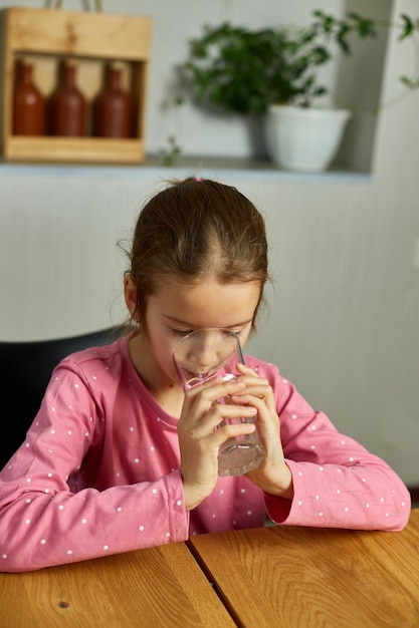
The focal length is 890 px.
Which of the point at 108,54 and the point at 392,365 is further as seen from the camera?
the point at 392,365

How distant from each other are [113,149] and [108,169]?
140 mm

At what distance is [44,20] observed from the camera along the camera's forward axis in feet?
7.72

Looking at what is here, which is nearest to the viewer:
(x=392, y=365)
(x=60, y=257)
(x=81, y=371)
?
(x=81, y=371)

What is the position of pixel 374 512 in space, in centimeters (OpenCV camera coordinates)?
(23, 28, 126)

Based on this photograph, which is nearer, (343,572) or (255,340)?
(343,572)

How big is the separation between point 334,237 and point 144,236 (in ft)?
5.00

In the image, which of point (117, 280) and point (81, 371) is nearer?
point (81, 371)

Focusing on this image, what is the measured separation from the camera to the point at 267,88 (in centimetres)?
278

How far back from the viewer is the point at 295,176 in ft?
8.74

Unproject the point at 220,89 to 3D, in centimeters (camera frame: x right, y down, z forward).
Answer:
(3, -69, 272)

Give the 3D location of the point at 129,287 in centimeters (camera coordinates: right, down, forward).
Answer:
(-12, -4, 135)

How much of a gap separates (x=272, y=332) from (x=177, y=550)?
1.67 m

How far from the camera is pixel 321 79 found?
2971mm

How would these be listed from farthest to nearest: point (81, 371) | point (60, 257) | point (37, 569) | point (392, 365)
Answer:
point (392, 365) > point (60, 257) > point (81, 371) > point (37, 569)

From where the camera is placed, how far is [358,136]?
2.89 m

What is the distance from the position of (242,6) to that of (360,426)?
1442 millimetres

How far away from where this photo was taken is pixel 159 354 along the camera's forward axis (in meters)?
1.29

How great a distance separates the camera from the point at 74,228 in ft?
7.94

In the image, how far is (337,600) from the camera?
1.08m

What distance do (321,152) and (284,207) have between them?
23 centimetres

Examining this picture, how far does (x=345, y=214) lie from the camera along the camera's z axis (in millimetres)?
2764

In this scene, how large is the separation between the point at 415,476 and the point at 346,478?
1974 mm
